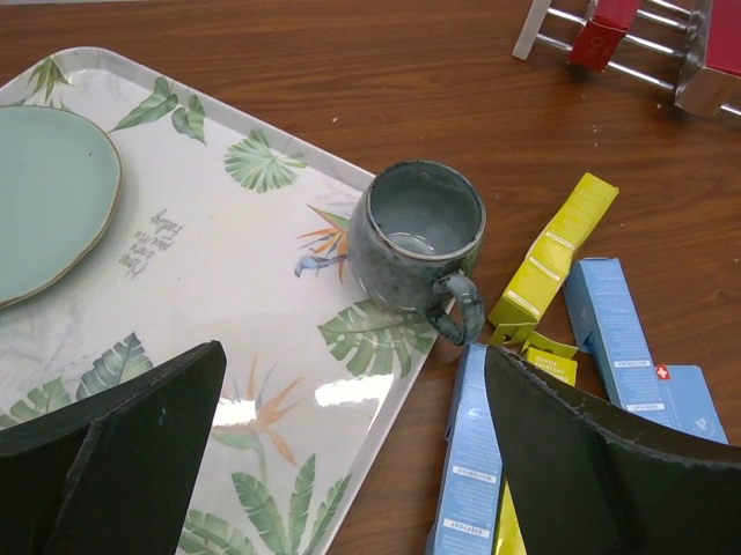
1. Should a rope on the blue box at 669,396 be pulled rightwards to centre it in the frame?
No
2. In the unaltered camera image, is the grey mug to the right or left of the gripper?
Right
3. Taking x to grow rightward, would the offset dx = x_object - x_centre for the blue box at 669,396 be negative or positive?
Positive
